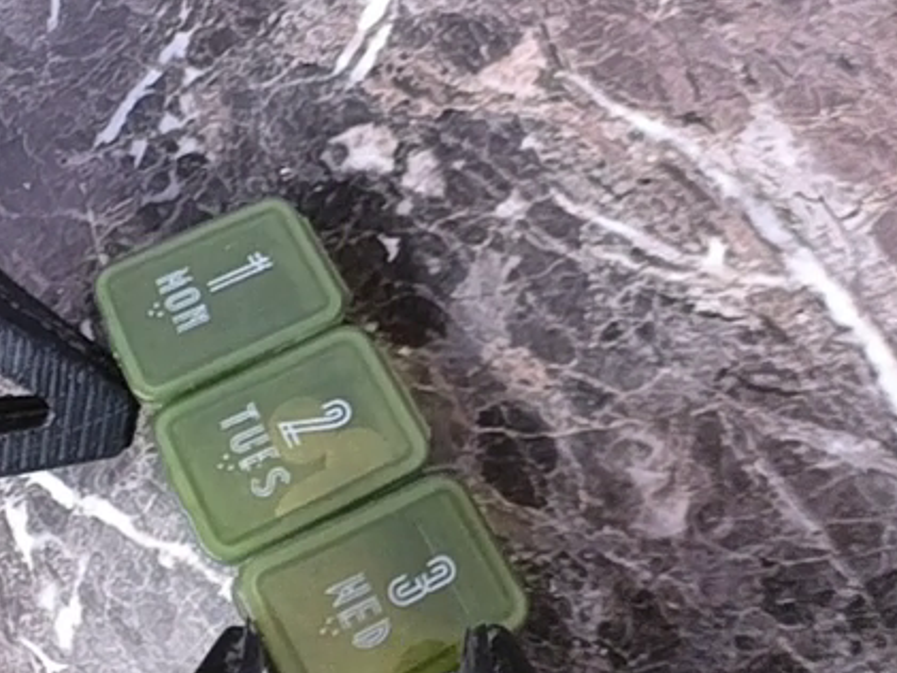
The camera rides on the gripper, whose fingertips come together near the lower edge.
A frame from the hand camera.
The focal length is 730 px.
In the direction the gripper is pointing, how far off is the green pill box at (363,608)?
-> 7 mm.
